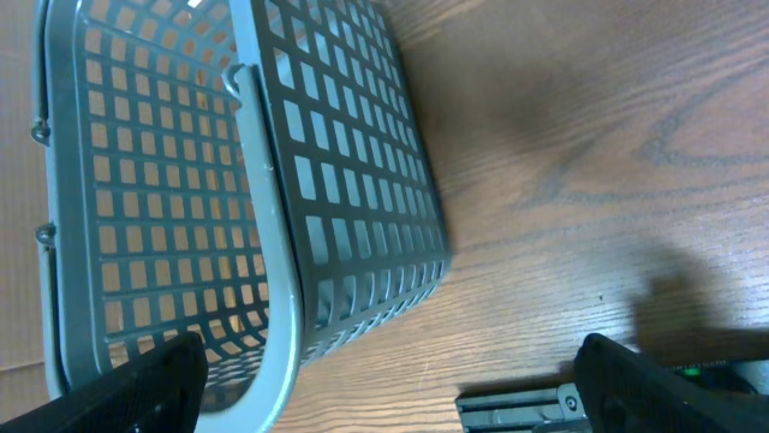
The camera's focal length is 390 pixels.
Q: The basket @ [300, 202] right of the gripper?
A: no
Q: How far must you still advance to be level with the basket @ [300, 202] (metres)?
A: 0.098
